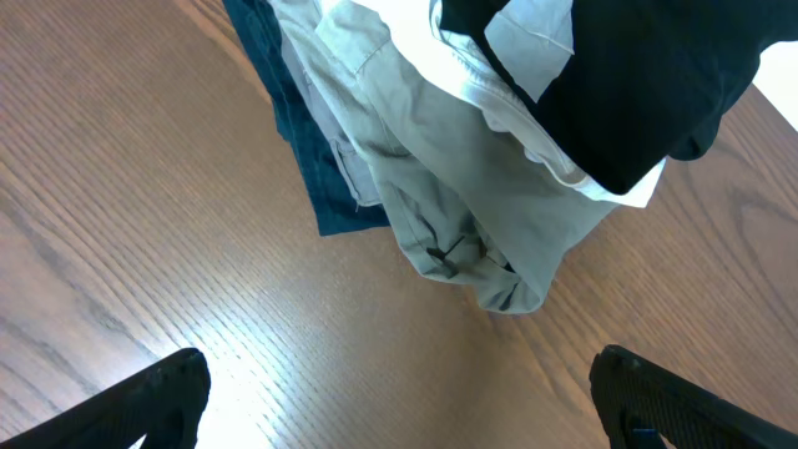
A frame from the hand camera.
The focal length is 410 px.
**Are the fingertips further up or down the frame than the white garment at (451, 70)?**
down

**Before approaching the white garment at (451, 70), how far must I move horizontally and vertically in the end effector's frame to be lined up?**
29 mm to the right / 50 mm up

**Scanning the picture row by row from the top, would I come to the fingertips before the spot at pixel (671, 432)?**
yes

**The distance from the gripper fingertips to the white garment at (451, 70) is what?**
roughly 187 mm

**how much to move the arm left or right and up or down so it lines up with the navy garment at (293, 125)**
81 mm to the left / 6 mm up

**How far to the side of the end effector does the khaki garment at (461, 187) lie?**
36 mm to the right

